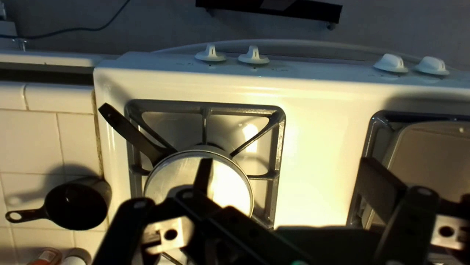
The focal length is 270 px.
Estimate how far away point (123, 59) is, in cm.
44.8
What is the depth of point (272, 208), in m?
0.499
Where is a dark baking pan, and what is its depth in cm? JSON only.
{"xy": [433, 158], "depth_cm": 43.2}
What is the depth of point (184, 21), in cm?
129.5
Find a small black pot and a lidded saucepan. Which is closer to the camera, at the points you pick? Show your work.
Small black pot: at (77, 206), depth ≈ 46.8 cm
Lidded saucepan: at (231, 184), depth ≈ 37.4 cm
Compare the depths: 37.4 < 46.8
Closer to the camera: lidded saucepan
